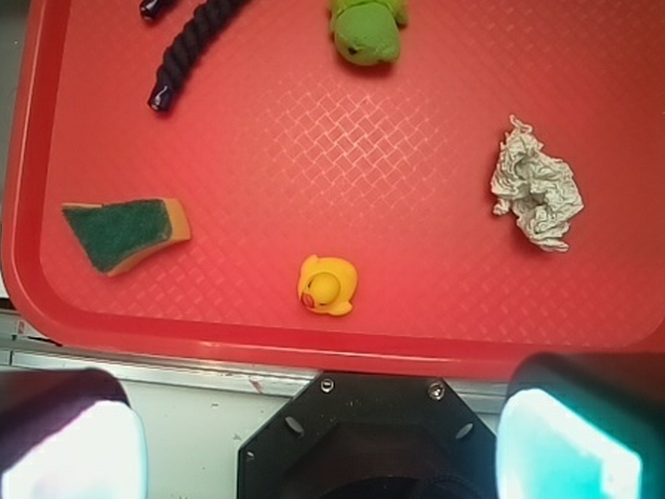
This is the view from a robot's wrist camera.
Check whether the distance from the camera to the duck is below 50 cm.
Yes
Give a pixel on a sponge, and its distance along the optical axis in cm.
(123, 233), 26 cm
